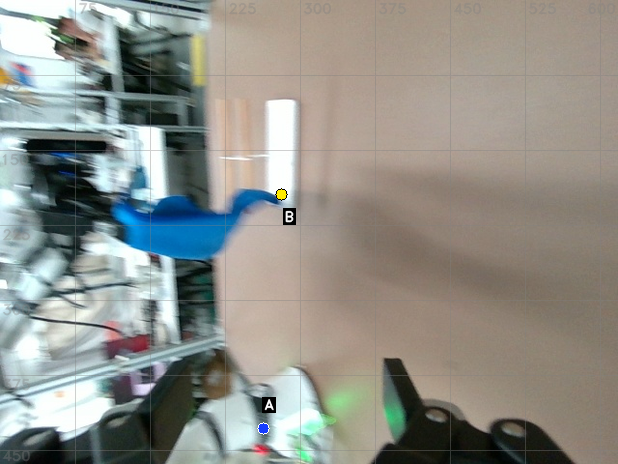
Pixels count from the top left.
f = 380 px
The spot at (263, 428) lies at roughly 79.3 cm from the camera.
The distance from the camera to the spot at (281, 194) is 85.8 cm.
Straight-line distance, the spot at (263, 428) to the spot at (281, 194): 51.1 cm.
